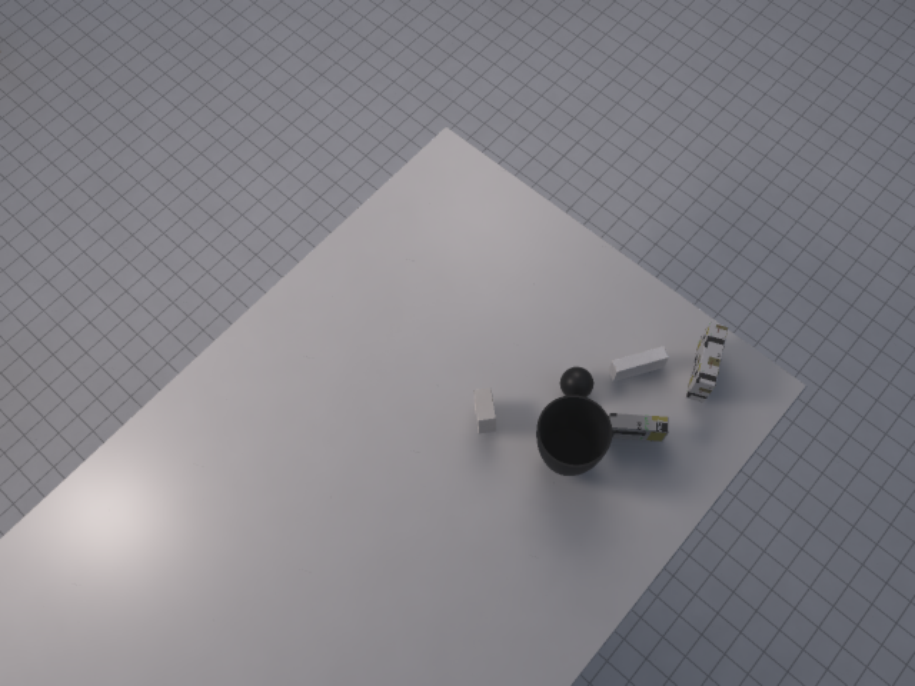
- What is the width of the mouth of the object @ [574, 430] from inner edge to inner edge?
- ~8 cm
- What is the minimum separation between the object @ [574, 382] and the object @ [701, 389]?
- ~12 cm
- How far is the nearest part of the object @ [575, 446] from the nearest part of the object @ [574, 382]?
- ~3 cm
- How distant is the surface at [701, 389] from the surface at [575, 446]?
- ~17 cm
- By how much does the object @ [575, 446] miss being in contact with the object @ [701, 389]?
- ~13 cm
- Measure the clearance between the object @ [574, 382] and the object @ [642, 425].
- ~4 cm
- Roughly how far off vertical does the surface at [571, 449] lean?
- ~90 deg
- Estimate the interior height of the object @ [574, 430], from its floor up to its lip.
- ~9 cm
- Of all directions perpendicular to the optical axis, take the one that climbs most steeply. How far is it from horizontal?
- ~23 deg
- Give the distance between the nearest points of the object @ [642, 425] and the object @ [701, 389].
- ~5 cm
